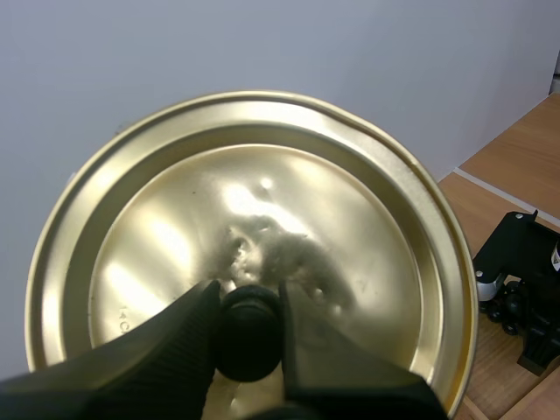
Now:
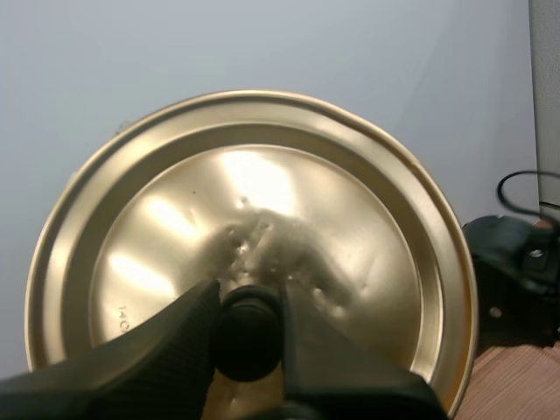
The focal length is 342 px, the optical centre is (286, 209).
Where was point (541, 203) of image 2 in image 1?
[554, 75]
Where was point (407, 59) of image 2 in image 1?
out of view
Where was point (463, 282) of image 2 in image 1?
moved
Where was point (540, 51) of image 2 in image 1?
out of view
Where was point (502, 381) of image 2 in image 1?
hidden
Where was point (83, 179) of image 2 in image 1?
moved
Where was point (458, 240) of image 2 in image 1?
moved
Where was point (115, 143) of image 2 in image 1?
moved
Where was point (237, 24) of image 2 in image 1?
out of view
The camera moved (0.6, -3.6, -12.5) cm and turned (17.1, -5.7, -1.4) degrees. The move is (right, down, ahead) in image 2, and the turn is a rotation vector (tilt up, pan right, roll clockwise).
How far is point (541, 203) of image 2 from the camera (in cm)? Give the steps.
Same point in image 1: (554, 75)
Lens distortion: small
Corrected for the turn = (554, 75) rotated by (-17.1, 5.7, 1.4) degrees = (594, 184)
Shift in x = 594 - 541 = 53 px
Pixels from centre = 594 - 286 = 308 px
Depth = (focal length × move right - pixels from centre × move ahead) / shift = (342 × 0.6 - 308 × (-12.5)) / 53 = (205.2 - (-3850)) / 53 = 4055.2 / 53 = 76.5 cm
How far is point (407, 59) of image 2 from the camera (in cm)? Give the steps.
Same point in image 1: out of view, so can't triangulate
Estimated depth ≈ 49.7 cm
